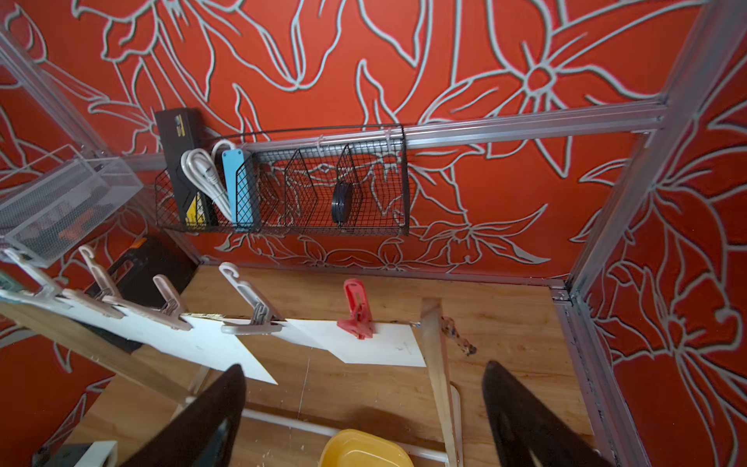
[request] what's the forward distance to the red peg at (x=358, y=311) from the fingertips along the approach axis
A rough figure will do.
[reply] 7 centimeters
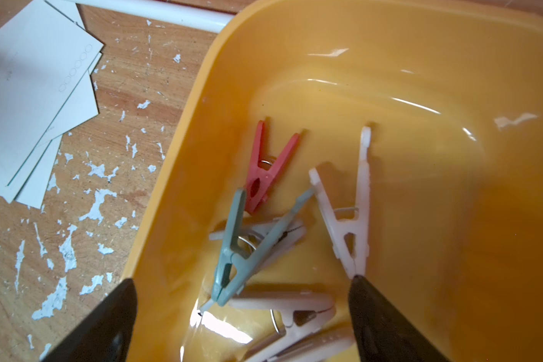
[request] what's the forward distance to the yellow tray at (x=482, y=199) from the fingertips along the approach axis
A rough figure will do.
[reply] 5 centimeters
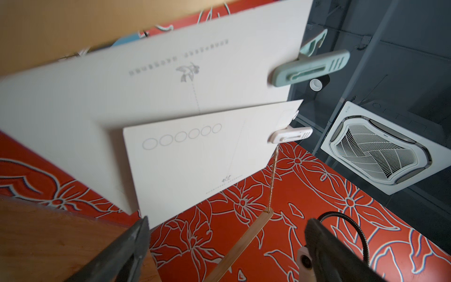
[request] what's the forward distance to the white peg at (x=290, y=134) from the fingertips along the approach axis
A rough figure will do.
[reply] 9 centimeters
